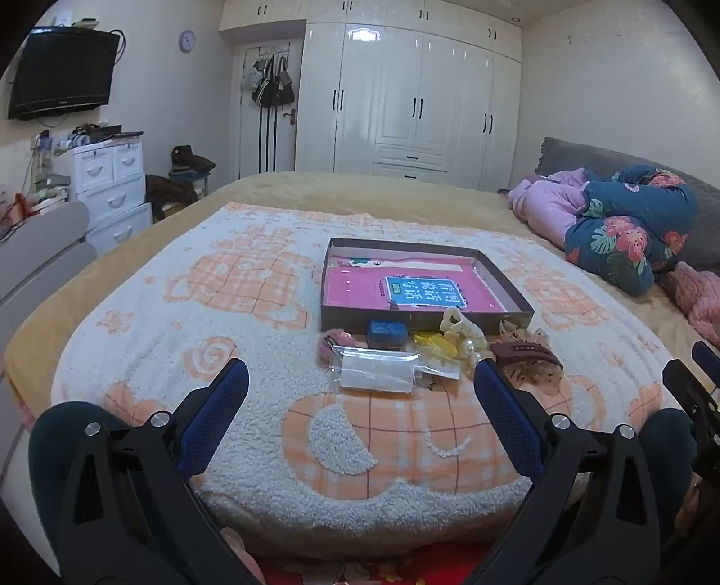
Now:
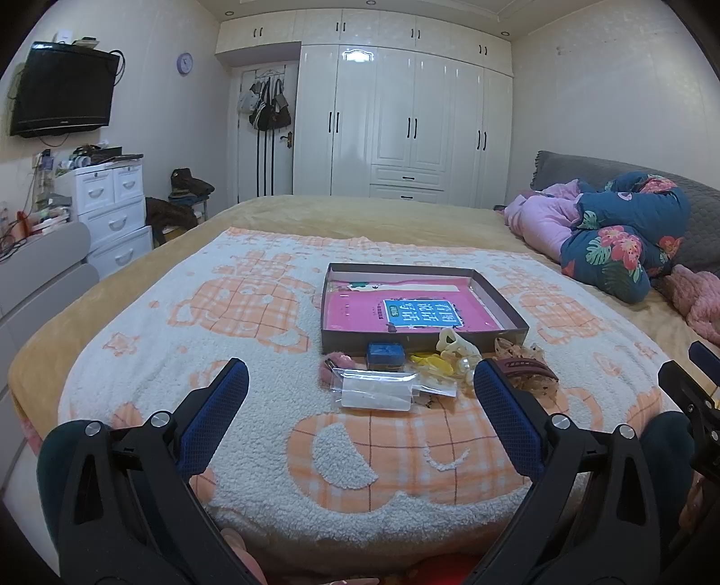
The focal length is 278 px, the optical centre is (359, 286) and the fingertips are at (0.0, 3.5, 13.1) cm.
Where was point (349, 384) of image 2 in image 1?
[349, 363]
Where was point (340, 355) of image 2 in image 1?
[340, 332]
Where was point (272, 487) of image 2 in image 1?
[266, 471]
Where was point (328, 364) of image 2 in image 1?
[328, 341]
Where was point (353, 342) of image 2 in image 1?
[354, 319]
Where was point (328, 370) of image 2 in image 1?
[327, 348]
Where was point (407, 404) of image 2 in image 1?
[409, 386]
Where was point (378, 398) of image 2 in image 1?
[379, 379]
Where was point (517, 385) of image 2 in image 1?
[521, 370]
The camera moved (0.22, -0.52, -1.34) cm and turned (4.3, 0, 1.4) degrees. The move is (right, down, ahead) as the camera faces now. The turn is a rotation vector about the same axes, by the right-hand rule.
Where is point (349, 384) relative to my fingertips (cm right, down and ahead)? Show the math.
Same point in image 1: (349, 363)
Lens distortion: small
Corrected for the turn = (349, 363) rotated by (-4.3, 0, -1.4) degrees = (351, 386)
Shift in x = 351 - 349 = 2 px, too small to triangulate
Estimated depth ~ 26.6 cm
Right of the camera ~ -1.0 cm
Down from the camera ~ 9.8 cm
Offset = (right, down, depth) - fingertips = (-1.0, 9.8, 26.6) - (0.0, 3.5, 13.1) = (-1.0, 6.3, 13.5) cm
Between the fingers? no
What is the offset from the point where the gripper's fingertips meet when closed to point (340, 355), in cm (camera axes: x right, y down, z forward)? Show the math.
Same point in image 1: (340, 332)
Lens distortion: small
Corrected for the turn = (340, 332) rotated by (-4.3, 0, -1.4) degrees = (341, 354)
Shift in x = 341 - 340 = 1 px, too small to triangulate
Estimated depth ~ 29.0 cm
Right of the camera ~ -2.0 cm
Down from the camera ~ 7.4 cm
Offset = (right, down, depth) - fingertips = (-2.0, 7.4, 29.0) - (0.0, 3.5, 13.1) = (-2.0, 3.9, 15.9) cm
Between the fingers? no
